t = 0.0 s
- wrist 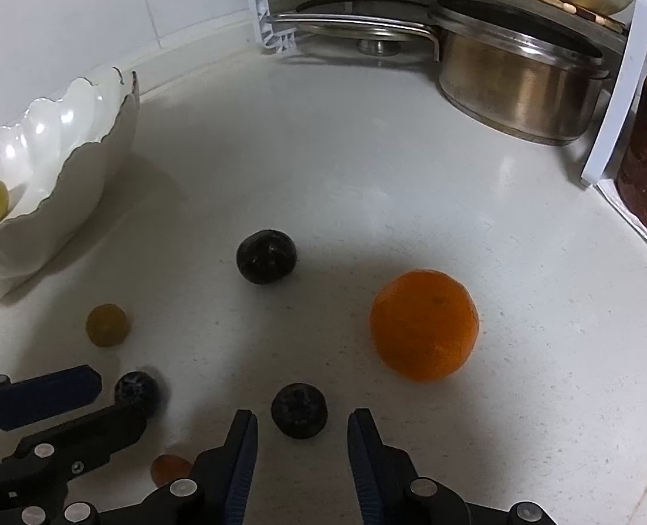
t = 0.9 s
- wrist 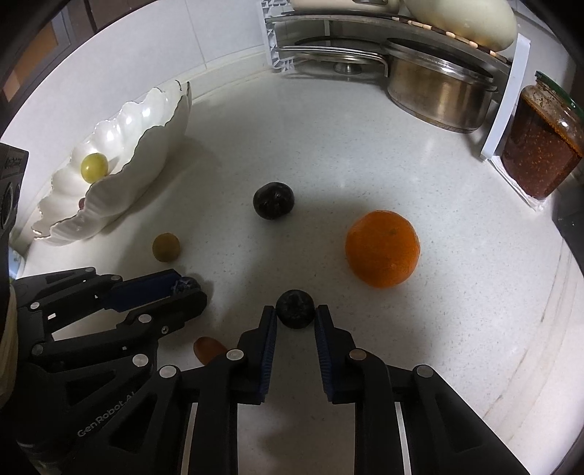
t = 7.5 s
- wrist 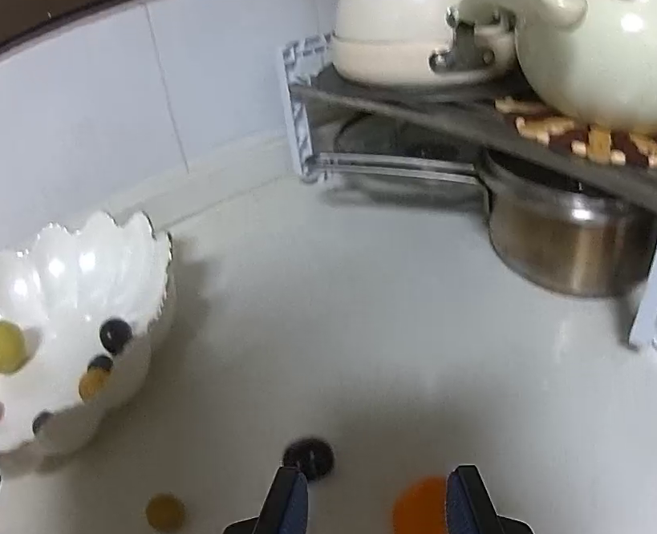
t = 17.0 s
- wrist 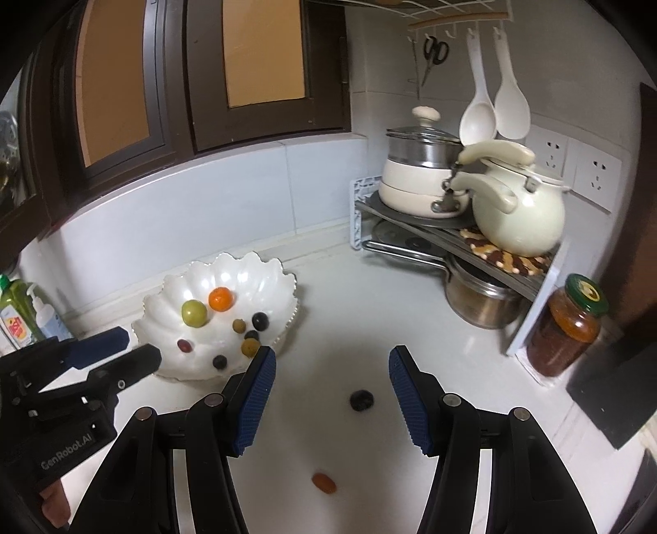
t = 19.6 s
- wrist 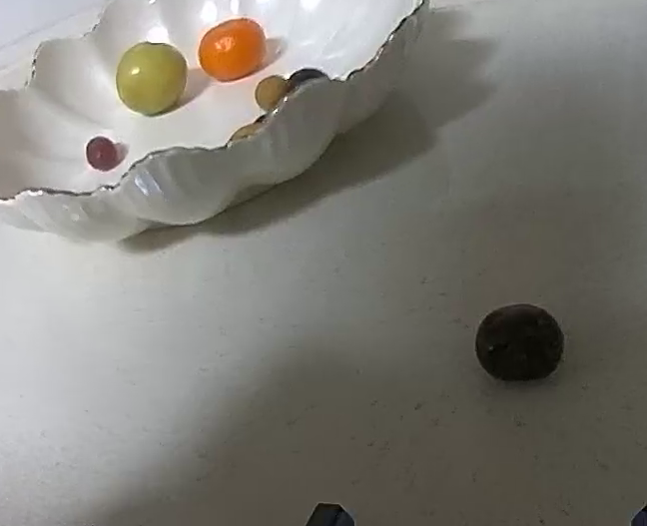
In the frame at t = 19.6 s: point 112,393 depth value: 0.246 m.
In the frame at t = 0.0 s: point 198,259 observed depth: 0.196 m.
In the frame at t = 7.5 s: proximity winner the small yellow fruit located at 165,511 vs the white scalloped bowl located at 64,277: The small yellow fruit.
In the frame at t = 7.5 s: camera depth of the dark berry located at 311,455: 0.257 m.
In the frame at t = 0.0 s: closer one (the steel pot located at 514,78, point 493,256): Point 493,256.
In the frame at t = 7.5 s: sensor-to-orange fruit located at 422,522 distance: 0.205 m.
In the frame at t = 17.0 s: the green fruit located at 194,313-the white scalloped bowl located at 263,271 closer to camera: The green fruit.
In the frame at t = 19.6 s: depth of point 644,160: 0.268 m.
